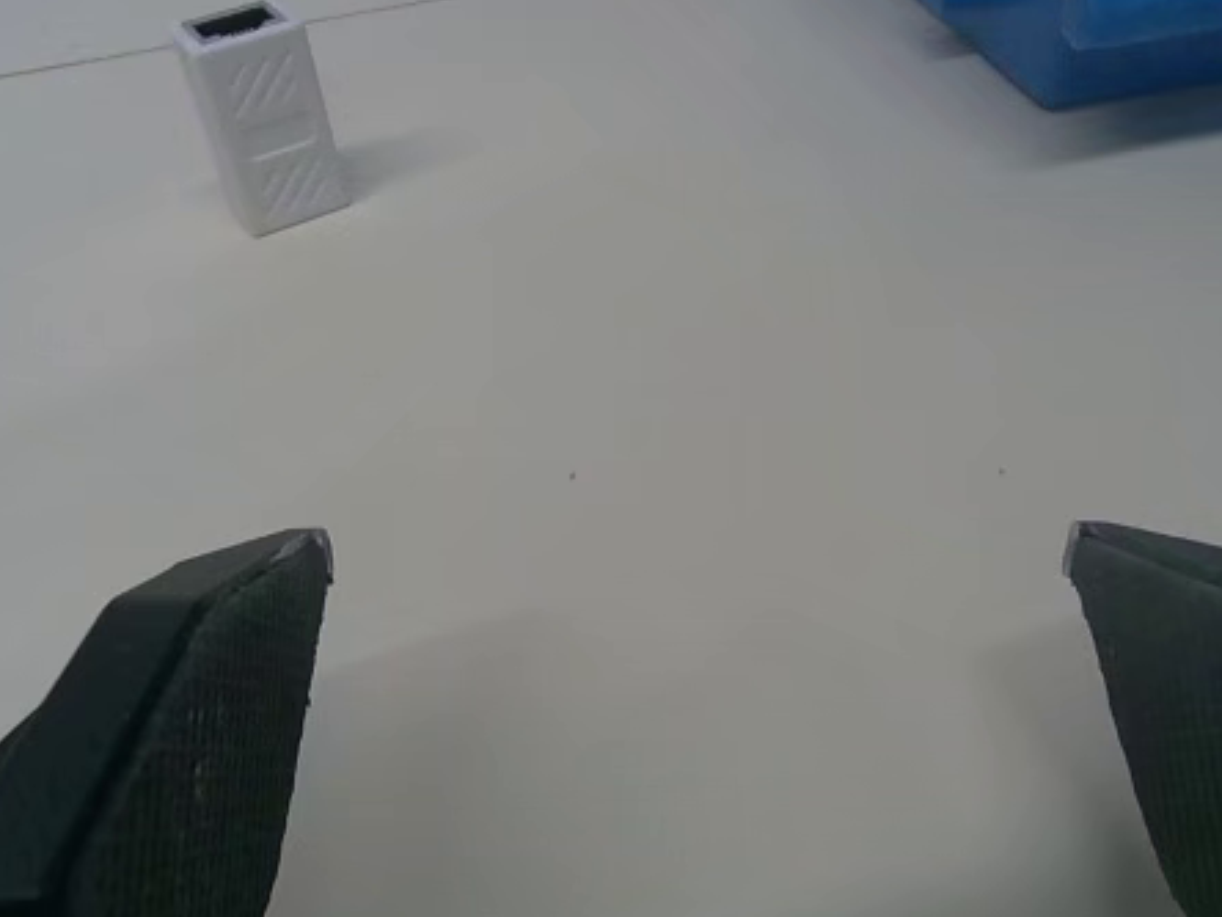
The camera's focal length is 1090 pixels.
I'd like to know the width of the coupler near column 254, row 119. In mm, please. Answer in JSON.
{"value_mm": 22}
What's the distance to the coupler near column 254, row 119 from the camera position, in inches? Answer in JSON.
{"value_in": 7.5}
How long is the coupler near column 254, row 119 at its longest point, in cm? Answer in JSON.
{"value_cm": 3.9}
